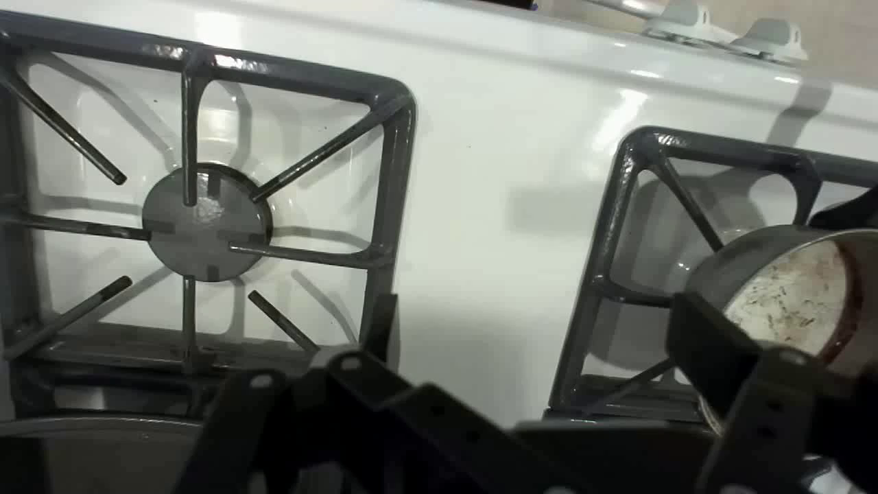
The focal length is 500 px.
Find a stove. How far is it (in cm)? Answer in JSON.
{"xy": [206, 167], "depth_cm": 34.7}
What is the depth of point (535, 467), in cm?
7.4
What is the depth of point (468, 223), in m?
0.368
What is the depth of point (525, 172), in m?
0.357
